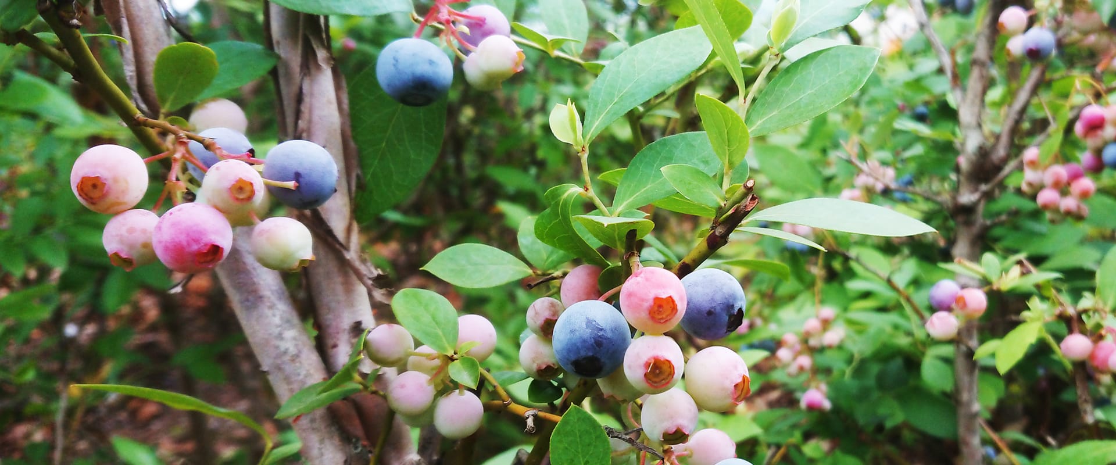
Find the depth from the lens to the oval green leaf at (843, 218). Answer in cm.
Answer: Looks like 12.6 cm.
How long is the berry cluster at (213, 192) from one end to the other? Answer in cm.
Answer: About 4.6 cm.
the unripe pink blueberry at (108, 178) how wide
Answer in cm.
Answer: Best guess: 1.3 cm.
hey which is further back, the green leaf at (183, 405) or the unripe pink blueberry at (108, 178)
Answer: I think the green leaf.
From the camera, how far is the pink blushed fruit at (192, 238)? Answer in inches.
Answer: About 5.3 in from the camera.
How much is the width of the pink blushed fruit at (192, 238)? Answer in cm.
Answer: I'd put it at 1.4 cm.
